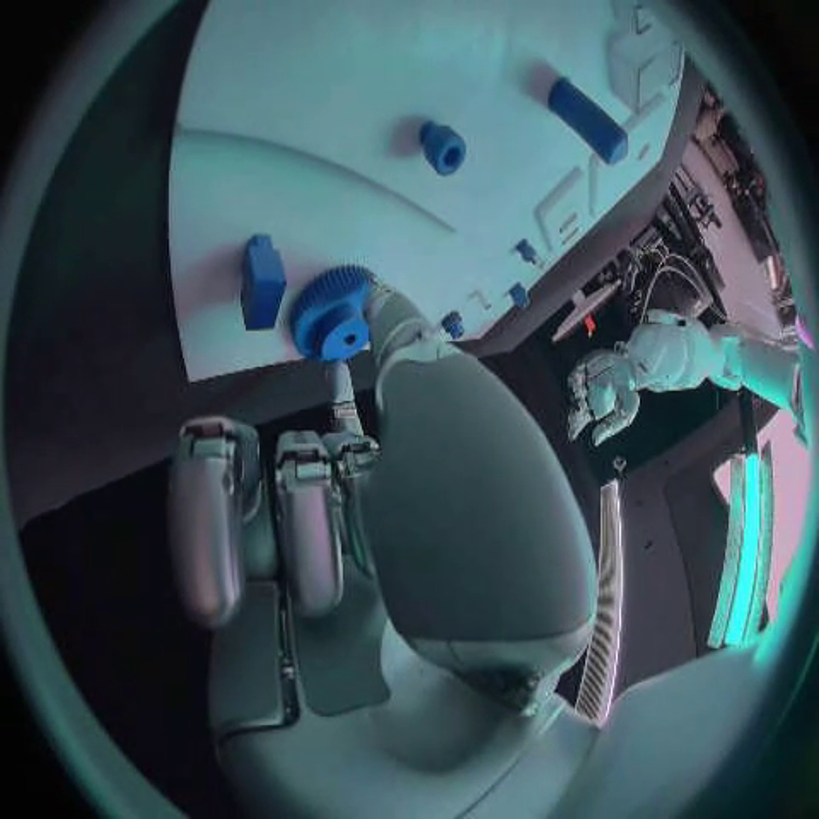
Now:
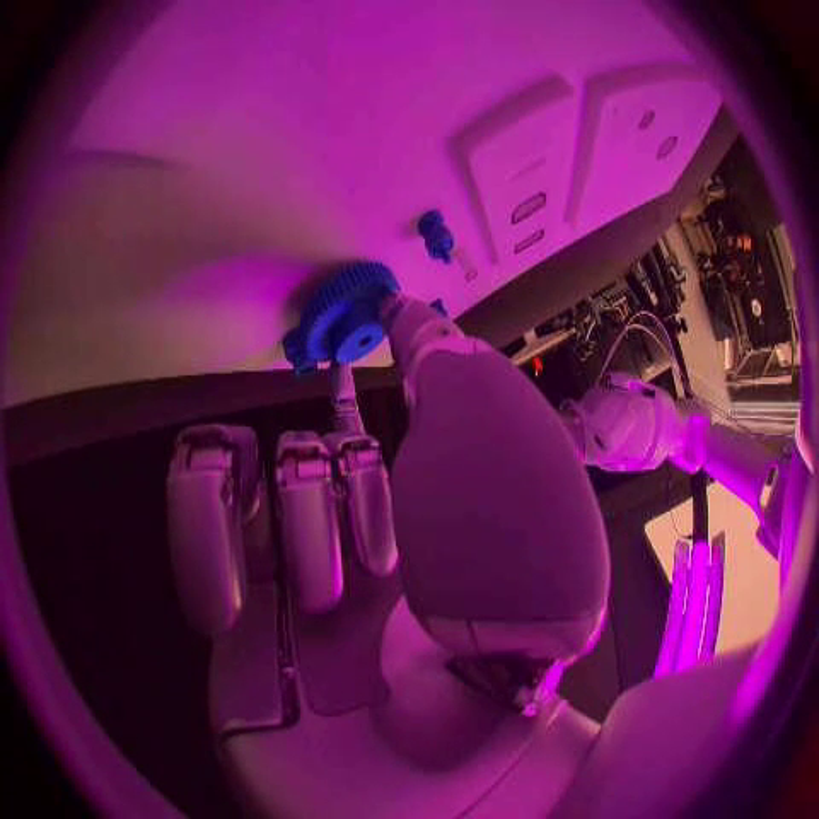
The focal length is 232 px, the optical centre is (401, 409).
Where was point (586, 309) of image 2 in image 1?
[626, 259]
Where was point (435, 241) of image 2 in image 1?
[527, 256]
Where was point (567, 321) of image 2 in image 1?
[611, 274]
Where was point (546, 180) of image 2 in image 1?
[575, 206]
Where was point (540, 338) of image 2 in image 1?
[588, 297]
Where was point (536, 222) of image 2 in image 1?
[572, 226]
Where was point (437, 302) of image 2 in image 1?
[519, 286]
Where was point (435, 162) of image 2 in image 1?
[528, 222]
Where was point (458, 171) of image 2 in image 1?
[536, 221]
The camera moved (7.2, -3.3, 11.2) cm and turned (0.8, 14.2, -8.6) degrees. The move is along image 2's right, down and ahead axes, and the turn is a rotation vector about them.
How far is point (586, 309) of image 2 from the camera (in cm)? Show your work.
Match in image 1: (626, 259)
Lens distortion: too large to triangulate
Depth ≈ 102.4 cm
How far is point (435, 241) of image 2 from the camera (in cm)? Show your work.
Match in image 1: (527, 256)
Lens distortion: too large to triangulate
Depth ≈ 10.2 cm
